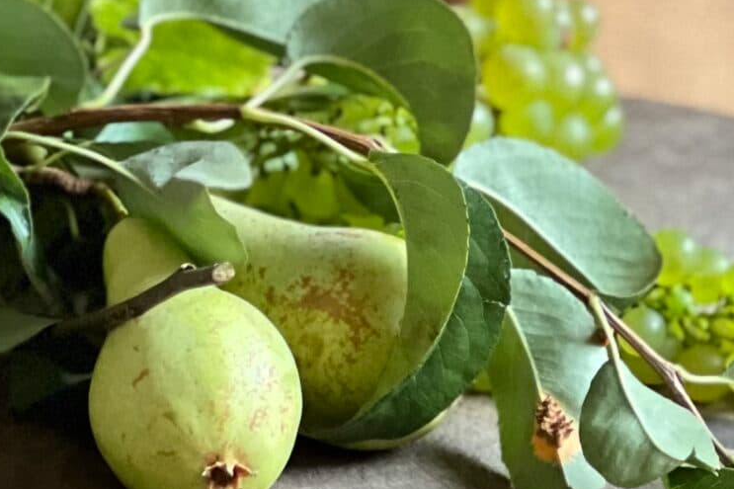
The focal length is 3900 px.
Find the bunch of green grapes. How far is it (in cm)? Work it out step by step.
Location: (320, 167)
Edge pixels: (247, 197), (414, 123)
Size in the image = √((414 - 247)² + (197 - 123)²) = 183 px
Actual size ≈ 4.9 cm
Depth = focal length × actual size / size in the image = 3900 × 4.9 / 183 = 104.4 cm
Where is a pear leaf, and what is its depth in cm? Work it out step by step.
Location: (434, 300)
Edge pixels: (406, 438), (454, 179)
Size in the image = √((454 - 406)² + (438 - 179)²) = 263 px
Actual size ≈ 6.5 cm
Depth = focal length × actual size / size in the image = 3900 × 6.5 / 263 = 96.4 cm
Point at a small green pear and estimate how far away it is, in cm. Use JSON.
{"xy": [189, 389], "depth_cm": 93.0}
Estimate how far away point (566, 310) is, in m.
0.98
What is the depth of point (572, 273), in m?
0.99
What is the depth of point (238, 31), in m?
1.04
